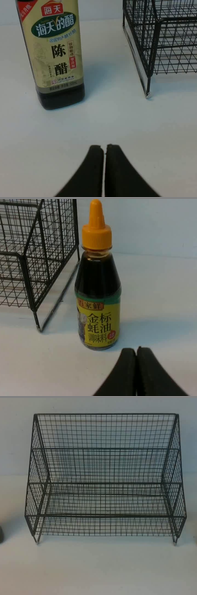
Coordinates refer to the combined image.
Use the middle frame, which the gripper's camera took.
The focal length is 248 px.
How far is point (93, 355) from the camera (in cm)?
36.0
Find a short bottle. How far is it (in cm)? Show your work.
Pixel: (98, 289)
Edges: (76, 274), (118, 274)
Apparent size = 118 − 76 = 42 px
Actual size ≈ 5.0 cm
Depth = focal length × actual size ÷ apparent size = 248 × 5.0 ÷ 42 = 29.5 cm
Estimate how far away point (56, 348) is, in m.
0.37
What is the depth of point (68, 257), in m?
0.50
